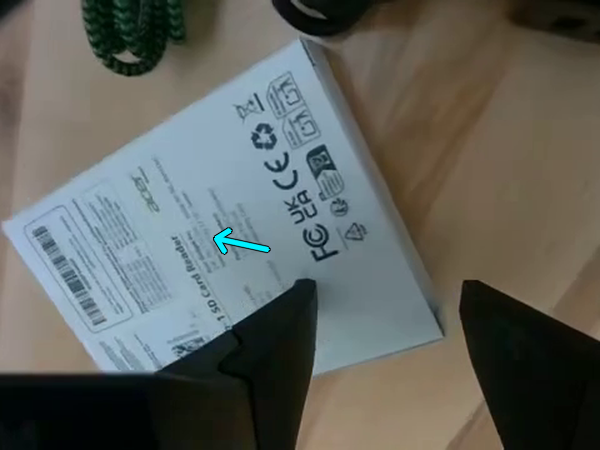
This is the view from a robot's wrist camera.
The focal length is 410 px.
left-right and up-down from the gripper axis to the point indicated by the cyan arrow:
49 mm left, then 14 mm up
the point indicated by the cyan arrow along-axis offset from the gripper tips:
9 mm
